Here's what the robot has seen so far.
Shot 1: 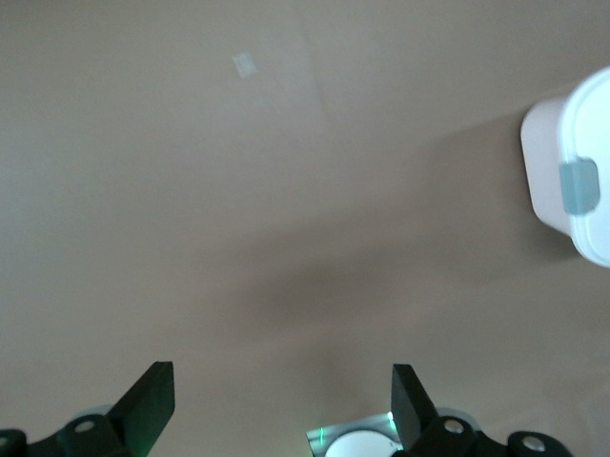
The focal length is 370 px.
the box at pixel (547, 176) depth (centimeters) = 48.8
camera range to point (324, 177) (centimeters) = 56.5
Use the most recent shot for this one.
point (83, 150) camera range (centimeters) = 55.2
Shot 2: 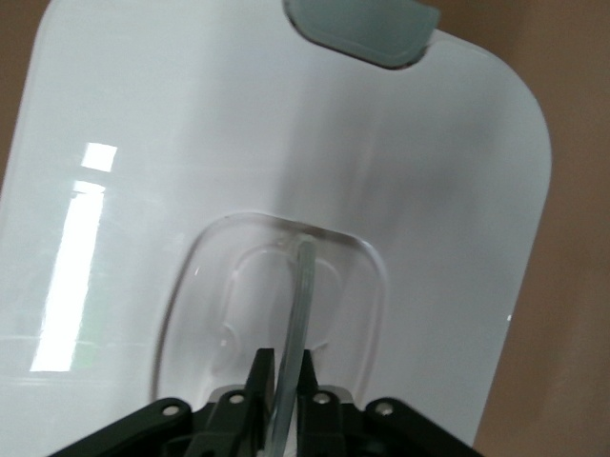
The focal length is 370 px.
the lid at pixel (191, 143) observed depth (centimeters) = 16.6
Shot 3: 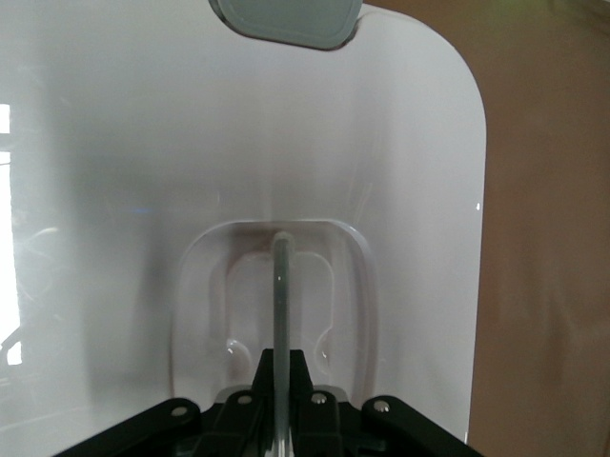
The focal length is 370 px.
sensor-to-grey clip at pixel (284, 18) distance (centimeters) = 17.7
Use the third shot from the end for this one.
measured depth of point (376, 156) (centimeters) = 55.6
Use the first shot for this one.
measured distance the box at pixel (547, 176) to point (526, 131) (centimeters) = 7.9
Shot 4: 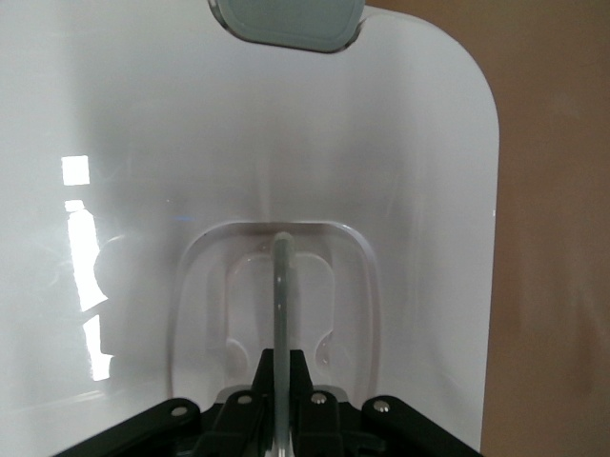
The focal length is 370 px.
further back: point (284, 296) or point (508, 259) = point (508, 259)
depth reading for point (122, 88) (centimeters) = 16.4
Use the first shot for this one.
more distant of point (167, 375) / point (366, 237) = point (366, 237)
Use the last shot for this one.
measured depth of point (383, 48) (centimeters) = 19.2
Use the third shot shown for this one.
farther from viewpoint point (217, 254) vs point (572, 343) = point (572, 343)
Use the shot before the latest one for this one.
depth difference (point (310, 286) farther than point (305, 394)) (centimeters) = 7.6
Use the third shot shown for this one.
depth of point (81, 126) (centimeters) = 15.7
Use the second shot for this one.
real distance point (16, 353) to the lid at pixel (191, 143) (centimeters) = 11.2
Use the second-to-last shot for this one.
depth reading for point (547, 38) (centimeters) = 53.6
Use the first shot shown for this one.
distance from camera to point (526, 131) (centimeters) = 52.5
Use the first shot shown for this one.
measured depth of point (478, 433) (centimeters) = 10.6
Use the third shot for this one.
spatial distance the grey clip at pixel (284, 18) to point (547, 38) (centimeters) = 54.1
